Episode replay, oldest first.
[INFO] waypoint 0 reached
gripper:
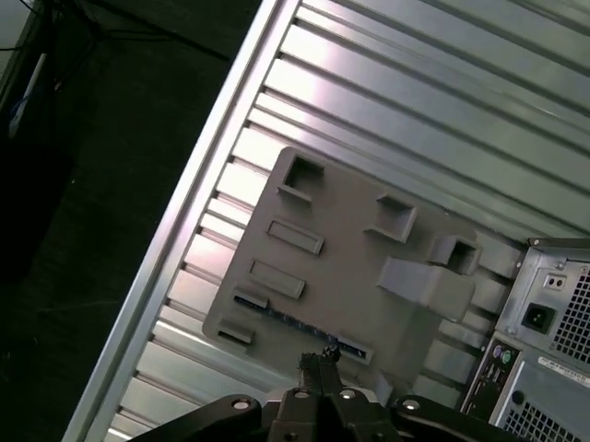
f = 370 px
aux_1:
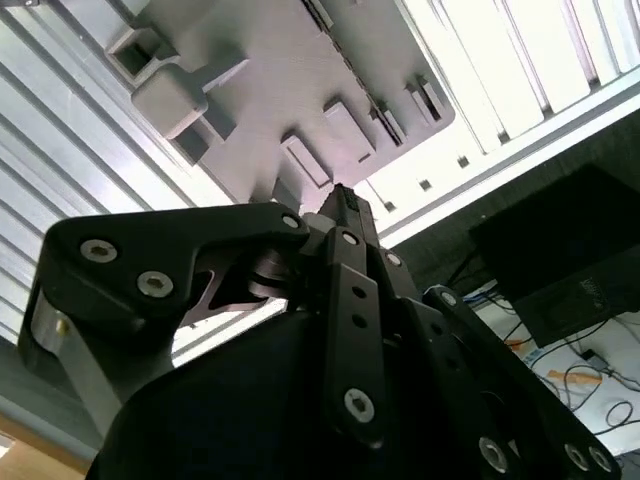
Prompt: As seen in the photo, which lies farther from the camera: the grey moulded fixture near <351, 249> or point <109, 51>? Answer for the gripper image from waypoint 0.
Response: point <109, 51>

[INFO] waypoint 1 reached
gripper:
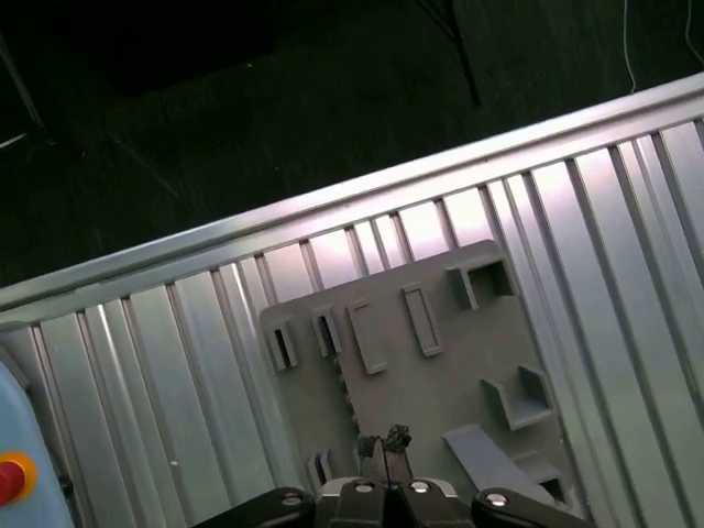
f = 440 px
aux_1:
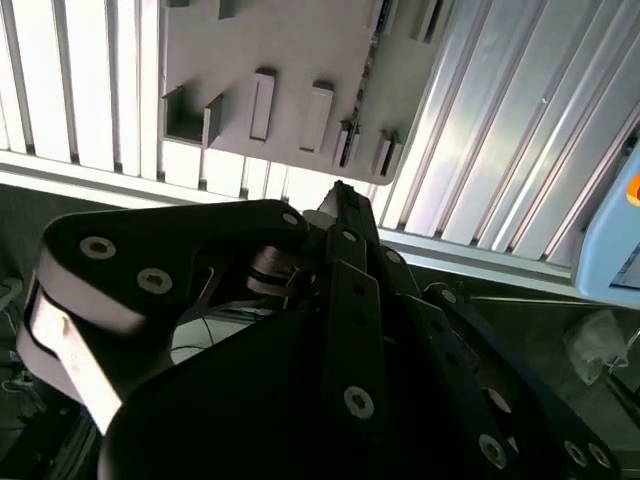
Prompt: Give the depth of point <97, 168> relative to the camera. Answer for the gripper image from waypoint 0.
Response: 1170 mm

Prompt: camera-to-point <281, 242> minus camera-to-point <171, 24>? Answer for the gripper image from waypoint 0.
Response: -830 mm

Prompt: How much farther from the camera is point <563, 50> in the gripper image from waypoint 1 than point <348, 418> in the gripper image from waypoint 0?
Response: 1092 mm

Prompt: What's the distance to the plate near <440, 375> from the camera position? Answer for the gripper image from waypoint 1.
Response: 358 mm

